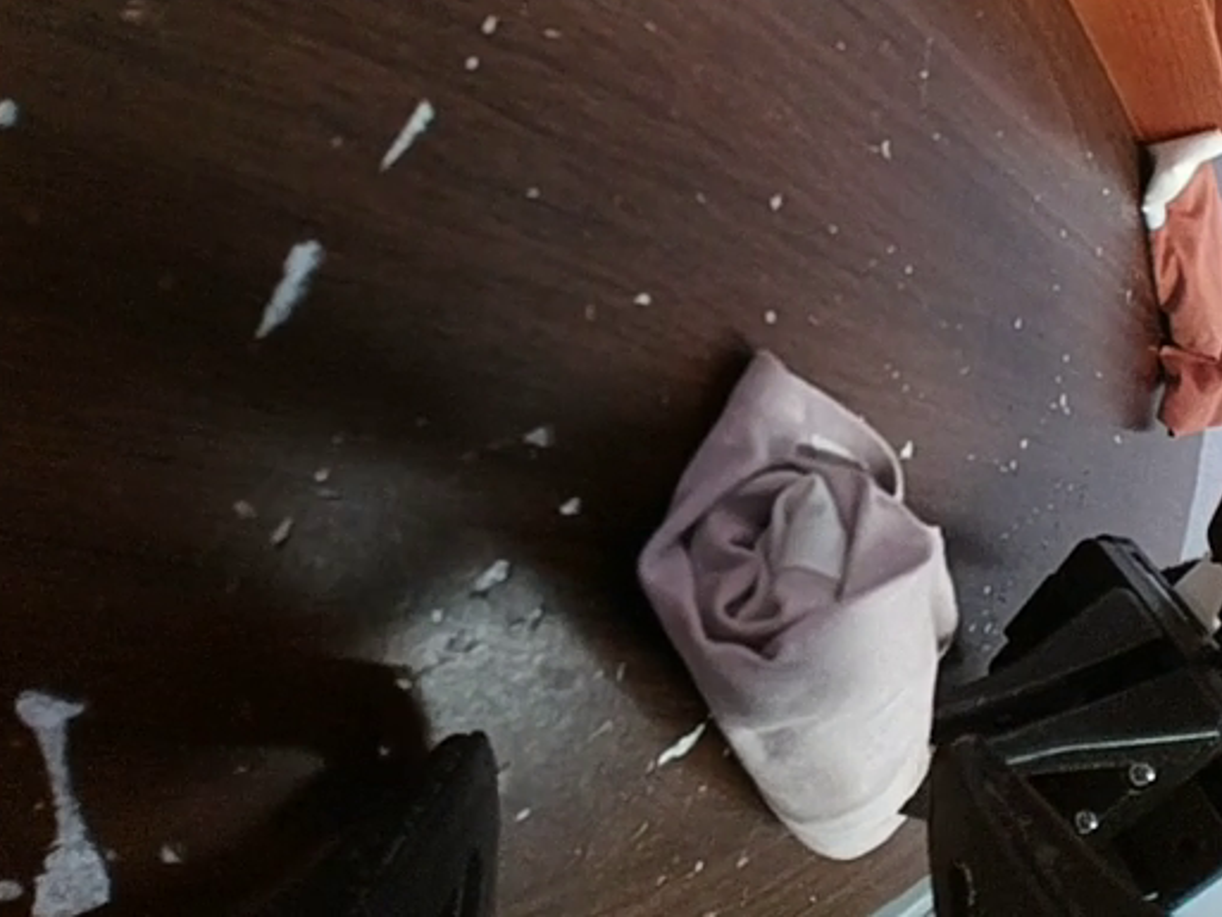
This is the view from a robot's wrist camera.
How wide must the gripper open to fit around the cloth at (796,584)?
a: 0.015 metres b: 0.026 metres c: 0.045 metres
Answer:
c: 0.045 metres
